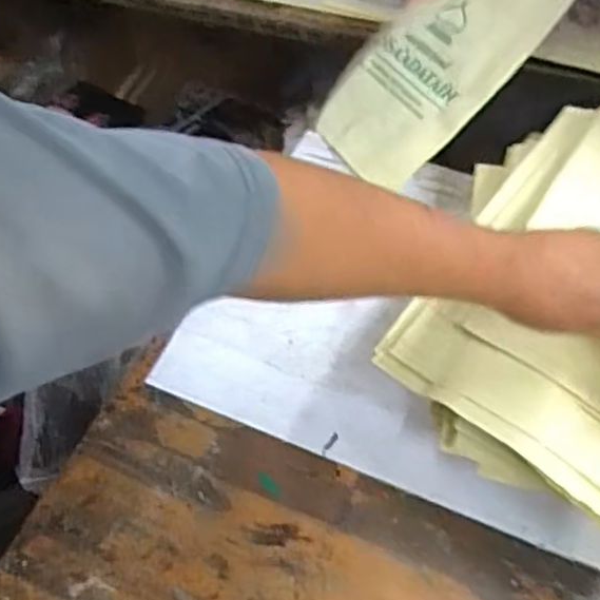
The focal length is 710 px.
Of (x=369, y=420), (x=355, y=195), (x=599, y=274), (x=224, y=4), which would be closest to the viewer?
(x=355, y=195)

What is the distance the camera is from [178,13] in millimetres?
1470

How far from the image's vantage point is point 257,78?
1.597 meters

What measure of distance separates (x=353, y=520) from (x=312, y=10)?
110.1cm

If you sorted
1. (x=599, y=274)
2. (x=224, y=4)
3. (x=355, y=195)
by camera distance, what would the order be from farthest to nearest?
(x=224, y=4) → (x=599, y=274) → (x=355, y=195)

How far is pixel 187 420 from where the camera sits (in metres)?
0.726

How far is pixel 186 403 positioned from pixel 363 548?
8.97 inches

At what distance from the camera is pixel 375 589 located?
63.5 centimetres

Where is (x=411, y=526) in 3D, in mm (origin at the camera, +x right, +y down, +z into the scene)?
(104, 212, 671)

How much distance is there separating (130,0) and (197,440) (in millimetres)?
1129

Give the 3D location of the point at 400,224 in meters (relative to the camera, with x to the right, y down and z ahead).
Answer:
(0.063, -0.048, 0.451)

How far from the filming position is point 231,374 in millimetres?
756

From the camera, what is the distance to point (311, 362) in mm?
770

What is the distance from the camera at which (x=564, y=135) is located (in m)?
0.805

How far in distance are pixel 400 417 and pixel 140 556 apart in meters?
0.287

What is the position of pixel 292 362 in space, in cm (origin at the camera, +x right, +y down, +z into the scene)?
(-0.8, 6.7, 76.8)

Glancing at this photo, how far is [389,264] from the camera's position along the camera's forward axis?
45.9cm

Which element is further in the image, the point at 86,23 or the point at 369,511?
the point at 86,23

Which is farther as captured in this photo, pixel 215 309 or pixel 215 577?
pixel 215 309

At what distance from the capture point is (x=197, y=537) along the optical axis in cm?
65.3

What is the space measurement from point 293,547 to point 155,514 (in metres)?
0.133

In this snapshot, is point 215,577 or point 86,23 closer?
point 215,577

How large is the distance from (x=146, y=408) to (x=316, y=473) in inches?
7.41
